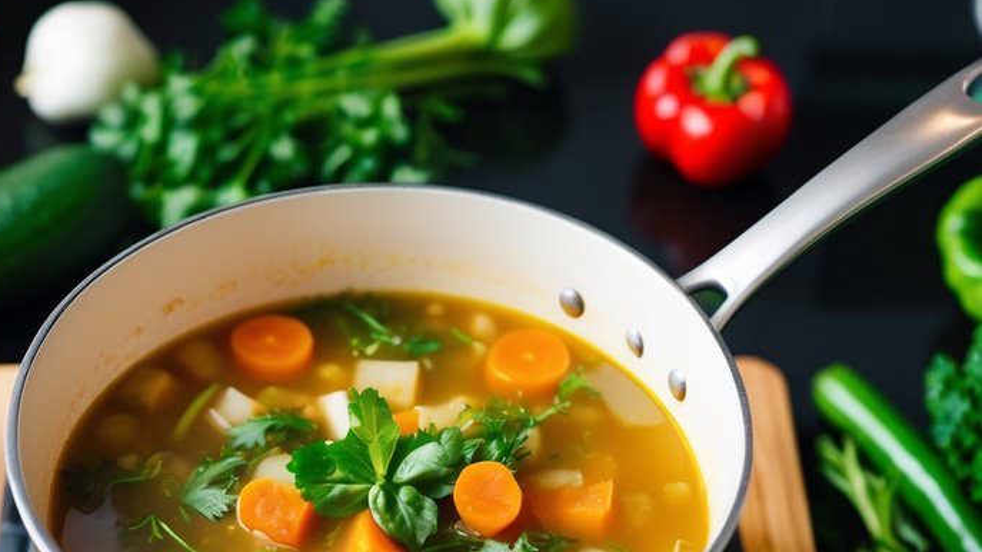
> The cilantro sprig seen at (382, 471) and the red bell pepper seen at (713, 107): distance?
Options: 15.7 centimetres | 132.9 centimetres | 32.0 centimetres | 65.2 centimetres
32.0 centimetres
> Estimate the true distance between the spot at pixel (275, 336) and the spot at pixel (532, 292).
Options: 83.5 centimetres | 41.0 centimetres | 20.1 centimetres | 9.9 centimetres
9.9 centimetres
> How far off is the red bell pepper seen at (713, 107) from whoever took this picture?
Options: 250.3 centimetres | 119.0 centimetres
119.0 centimetres
